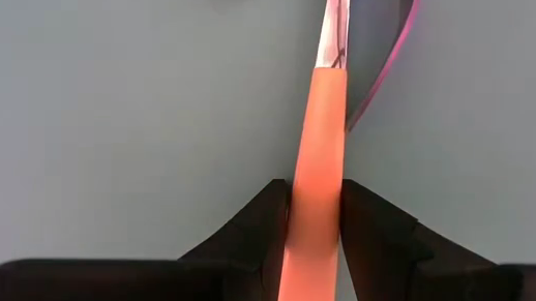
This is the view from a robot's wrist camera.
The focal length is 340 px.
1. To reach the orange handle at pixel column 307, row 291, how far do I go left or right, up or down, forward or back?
left by 0.2 centimeters, down by 1.8 centimeters, back by 2.3 centimeters
